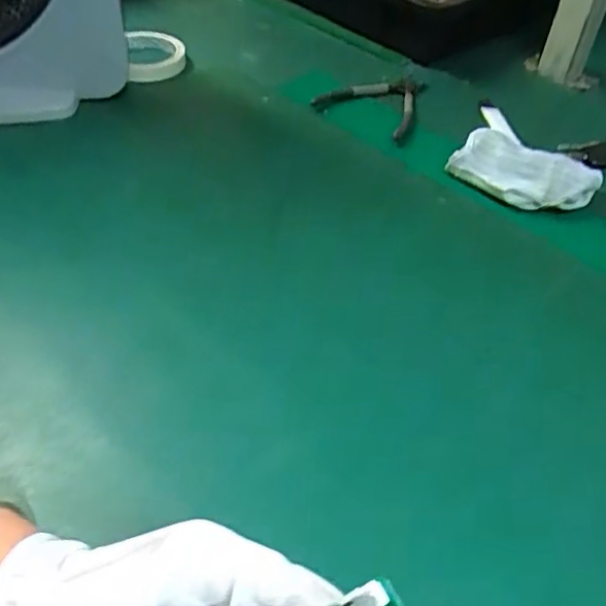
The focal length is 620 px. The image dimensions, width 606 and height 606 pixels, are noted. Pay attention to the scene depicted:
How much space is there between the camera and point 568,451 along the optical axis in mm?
412

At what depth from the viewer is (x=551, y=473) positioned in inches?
15.79

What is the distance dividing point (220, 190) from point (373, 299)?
162 mm

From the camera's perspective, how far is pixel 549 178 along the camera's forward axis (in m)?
0.559

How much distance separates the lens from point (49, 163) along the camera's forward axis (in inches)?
23.73

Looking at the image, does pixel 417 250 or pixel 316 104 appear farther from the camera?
pixel 316 104

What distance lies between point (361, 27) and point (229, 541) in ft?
2.371

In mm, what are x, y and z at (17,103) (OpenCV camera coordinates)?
(-278, -194, 602)

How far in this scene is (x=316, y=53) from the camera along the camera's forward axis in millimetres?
743

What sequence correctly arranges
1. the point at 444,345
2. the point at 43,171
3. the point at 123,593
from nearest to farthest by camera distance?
the point at 123,593 → the point at 444,345 → the point at 43,171

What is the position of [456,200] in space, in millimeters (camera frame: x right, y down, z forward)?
(140, -94, 567)

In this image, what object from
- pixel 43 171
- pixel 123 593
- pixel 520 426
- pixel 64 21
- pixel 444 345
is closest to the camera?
pixel 123 593

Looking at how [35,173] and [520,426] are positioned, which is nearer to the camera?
[520,426]

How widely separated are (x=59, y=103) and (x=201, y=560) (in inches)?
20.53

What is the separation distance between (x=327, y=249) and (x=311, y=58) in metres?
0.326

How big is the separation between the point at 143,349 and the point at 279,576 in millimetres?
313

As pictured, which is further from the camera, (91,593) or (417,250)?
(417,250)

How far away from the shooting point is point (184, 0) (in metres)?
0.762

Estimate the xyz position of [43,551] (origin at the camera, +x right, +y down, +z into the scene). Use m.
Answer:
(-0.107, 0.103, 0.256)

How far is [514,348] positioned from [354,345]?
12.2 centimetres

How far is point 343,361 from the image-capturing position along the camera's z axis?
1.562ft

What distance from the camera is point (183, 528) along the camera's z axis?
0.247 metres

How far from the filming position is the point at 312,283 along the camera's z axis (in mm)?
509
